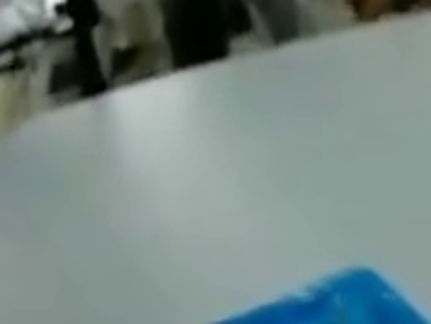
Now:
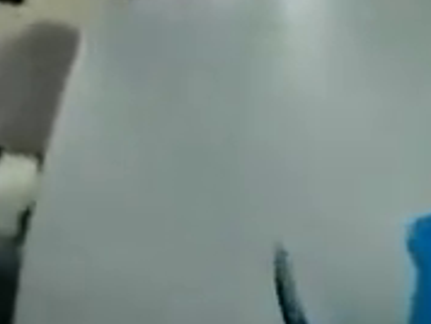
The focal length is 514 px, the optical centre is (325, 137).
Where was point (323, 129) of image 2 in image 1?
[127, 260]
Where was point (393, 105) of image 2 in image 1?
[188, 222]
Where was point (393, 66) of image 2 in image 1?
[192, 180]
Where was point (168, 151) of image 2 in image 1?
[8, 304]
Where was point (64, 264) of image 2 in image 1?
out of view
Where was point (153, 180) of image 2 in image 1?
out of view
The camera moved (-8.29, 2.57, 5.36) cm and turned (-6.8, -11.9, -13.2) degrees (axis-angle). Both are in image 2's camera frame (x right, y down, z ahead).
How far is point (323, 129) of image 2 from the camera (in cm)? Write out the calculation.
Match in image 1: (127, 260)
Lens distortion: too large to triangulate
Estimated depth ≈ 33.8 cm
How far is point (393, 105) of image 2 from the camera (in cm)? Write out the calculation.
Match in image 1: (188, 222)
Lens distortion: too large to triangulate
Estimated depth ≈ 37.1 cm
